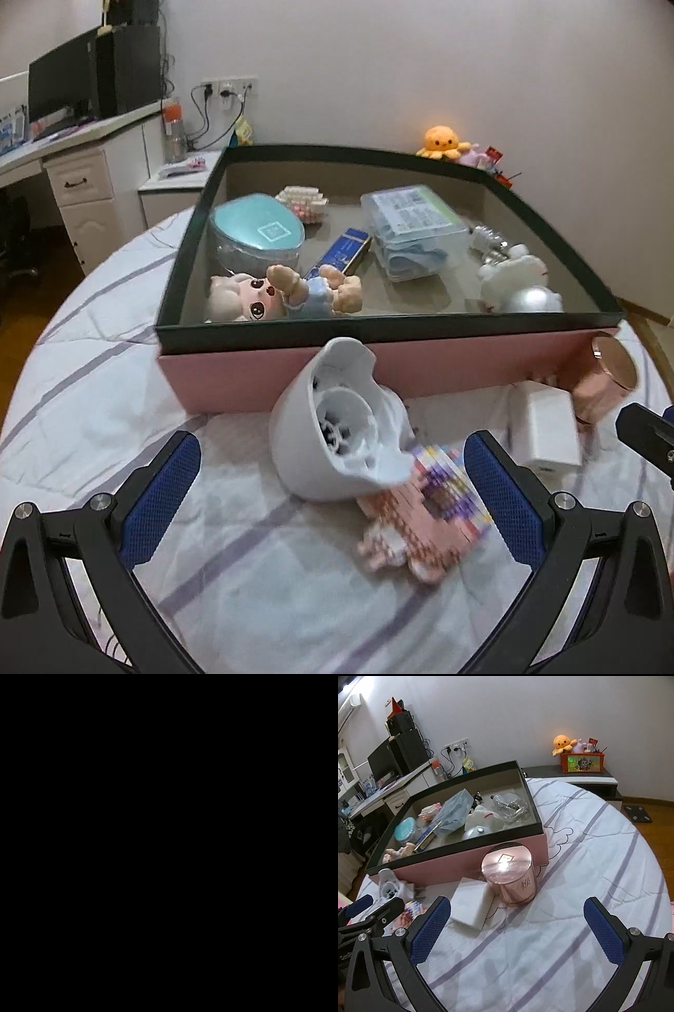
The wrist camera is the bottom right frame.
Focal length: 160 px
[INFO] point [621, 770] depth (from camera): 1066 mm
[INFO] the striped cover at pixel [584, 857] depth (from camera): 172 mm
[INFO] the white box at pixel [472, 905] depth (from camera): 148 mm
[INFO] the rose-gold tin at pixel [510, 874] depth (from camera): 130 mm
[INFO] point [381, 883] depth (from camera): 167 mm
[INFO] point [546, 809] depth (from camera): 252 mm
